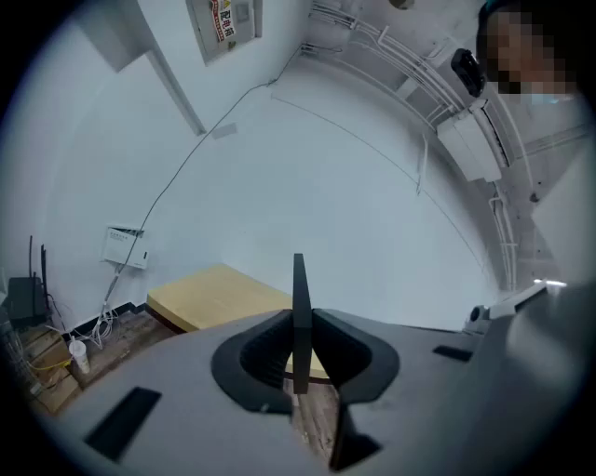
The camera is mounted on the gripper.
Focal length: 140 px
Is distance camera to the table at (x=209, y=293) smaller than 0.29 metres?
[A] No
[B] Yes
A
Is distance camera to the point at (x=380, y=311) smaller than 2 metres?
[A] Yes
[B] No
A
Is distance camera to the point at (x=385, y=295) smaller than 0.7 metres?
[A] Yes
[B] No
B
